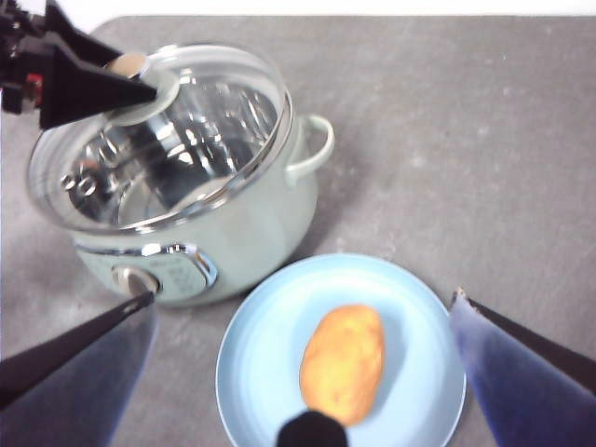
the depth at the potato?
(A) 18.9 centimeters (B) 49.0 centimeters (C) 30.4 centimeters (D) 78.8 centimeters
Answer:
(C) 30.4 centimeters
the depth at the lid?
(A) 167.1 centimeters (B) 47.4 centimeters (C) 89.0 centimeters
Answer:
(B) 47.4 centimeters
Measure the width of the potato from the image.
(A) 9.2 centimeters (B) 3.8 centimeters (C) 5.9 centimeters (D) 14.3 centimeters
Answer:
(C) 5.9 centimeters
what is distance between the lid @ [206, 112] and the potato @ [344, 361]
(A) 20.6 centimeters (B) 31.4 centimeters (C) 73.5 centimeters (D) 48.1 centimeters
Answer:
(B) 31.4 centimeters
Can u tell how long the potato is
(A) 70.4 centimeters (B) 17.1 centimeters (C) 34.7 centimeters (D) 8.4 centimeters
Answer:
(D) 8.4 centimeters
